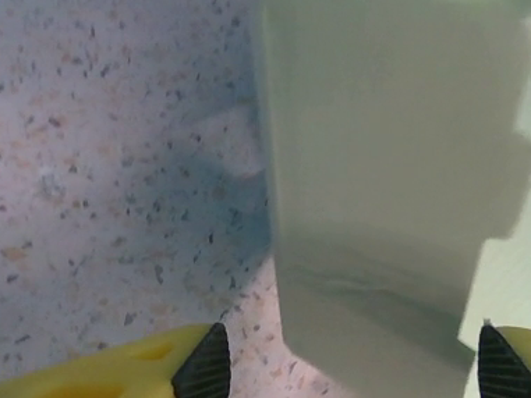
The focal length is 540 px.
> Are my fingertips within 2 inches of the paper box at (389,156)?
yes
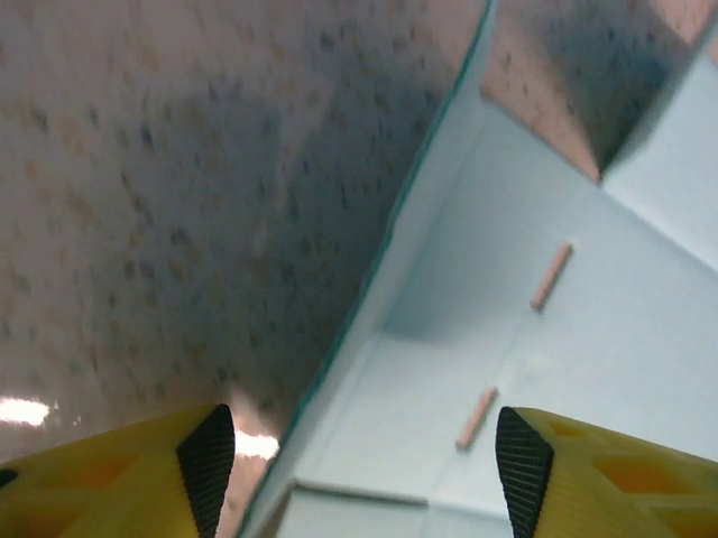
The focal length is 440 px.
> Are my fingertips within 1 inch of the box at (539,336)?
no
